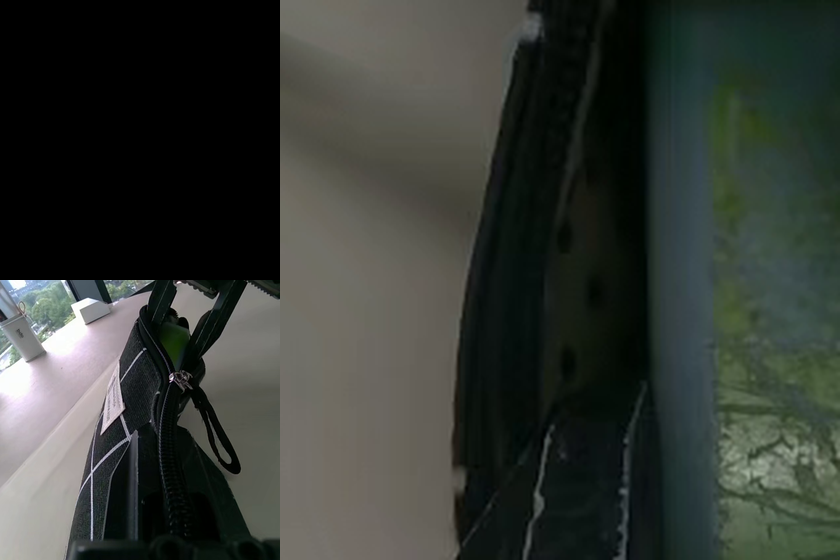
(1) What's the camera's distance to the highlighter at (794, 456) (millimeters)?
Solution: The range from the camera to the highlighter at (794, 456) is 84 millimetres.
(2) camera to the point at (712, 72) distance pls
(Unit: millimeters)
Solution: The estimated depth of the point at (712, 72) from the camera is 94 millimetres.
(3) What depth does the camera see the point at (574, 257) at (millimeters)?
Solution: Measured from the camera, the point at (574, 257) is 92 millimetres away.
(4) how far the point at (730, 181) from the highlighter at (794, 456)
(Unit: millimeters)
Solution: The estimated distance from the highlighter at (794, 456) to the point at (730, 181) is 25 millimetres.
(5) What distance is the point at (730, 181) from the camera at (millimeters)?
Solution: The camera sees the point at (730, 181) at a depth of 92 millimetres.
(6) Range to the point at (537, 127) (millimeters)?
Solution: The distance between the camera and the point at (537, 127) comes out to 85 millimetres.
(7) How much is the distance from the point at (614, 368) to the point at (645, 511) (millimeters)?
Solution: From the point at (614, 368) to the point at (645, 511) it is 19 millimetres.
